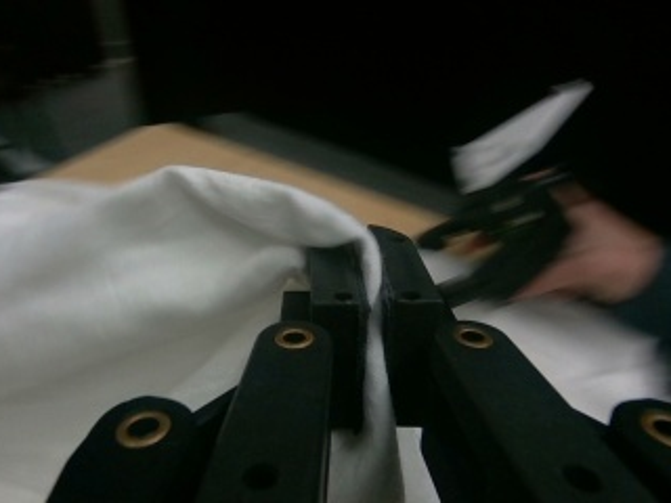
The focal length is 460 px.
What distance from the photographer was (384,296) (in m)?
0.087

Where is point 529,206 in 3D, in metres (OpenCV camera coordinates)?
(0.148, -0.035, 0.354)

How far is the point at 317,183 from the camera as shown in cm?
54.2

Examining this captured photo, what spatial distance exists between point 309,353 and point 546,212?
32.0cm

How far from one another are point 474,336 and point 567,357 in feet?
1.044

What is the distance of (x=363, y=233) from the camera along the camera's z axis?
0.336 ft

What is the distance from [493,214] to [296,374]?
1.132ft

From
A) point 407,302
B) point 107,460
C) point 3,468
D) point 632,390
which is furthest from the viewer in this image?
point 632,390

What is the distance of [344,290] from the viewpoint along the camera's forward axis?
8.6 cm

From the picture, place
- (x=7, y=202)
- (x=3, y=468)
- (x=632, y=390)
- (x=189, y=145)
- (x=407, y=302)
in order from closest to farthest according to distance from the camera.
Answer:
(x=407, y=302) < (x=3, y=468) < (x=632, y=390) < (x=7, y=202) < (x=189, y=145)

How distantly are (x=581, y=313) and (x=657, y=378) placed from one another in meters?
0.068

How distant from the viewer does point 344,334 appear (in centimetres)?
8.2

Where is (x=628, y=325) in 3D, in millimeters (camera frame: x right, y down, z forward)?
(232, 59, 370)

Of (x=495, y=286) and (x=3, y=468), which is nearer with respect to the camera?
(x=3, y=468)

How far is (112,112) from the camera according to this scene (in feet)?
6.576

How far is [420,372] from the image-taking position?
0.082 meters

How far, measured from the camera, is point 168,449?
2.06 inches

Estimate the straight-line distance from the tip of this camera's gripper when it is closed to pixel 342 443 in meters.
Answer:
0.041

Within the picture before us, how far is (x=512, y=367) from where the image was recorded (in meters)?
0.067

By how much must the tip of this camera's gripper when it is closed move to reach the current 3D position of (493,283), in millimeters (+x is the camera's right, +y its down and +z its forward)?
(114, 17, 233)

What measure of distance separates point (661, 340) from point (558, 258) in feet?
0.347

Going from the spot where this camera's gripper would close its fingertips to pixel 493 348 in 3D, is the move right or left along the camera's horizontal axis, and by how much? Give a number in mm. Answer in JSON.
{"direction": "right", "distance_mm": 20}

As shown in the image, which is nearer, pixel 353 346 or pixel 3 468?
pixel 353 346

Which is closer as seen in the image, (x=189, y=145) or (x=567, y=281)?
(x=567, y=281)

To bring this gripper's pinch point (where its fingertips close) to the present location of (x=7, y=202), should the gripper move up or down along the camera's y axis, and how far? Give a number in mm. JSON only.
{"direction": "up", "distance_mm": 57}

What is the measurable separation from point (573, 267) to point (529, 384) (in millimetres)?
324

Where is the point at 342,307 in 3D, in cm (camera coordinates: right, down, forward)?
(0.1, 1.0, 8.1)
